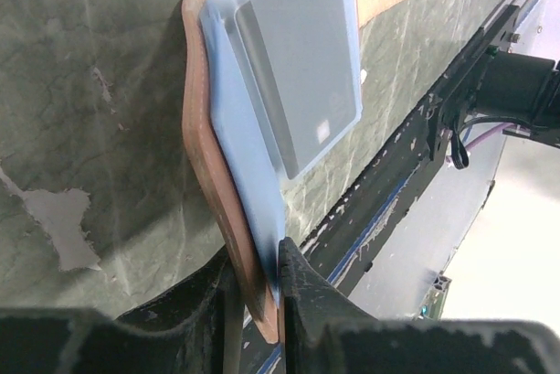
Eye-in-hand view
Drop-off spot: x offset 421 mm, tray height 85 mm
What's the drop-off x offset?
421 mm

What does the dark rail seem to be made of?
Painted metal, by the look of it

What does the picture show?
A dark gripper holds a brown-edged, light blue flat object with a grey panel above a worn, greenish-grey marbled surface.

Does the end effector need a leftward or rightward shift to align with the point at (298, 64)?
right

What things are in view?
Gripper fingers, a blue and brown flat object, a marbled surface, a dark rail, a cable

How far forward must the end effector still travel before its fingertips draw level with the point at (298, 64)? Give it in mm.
59

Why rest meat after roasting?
Resting lets the juices settle, so less runs out when the meat is cut.

